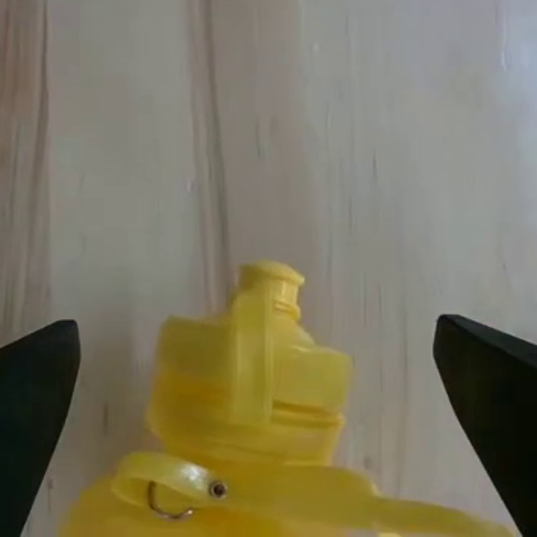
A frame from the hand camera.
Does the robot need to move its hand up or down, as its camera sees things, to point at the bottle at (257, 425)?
I'd say down.
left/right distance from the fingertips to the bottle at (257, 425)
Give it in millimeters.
About 3mm left.
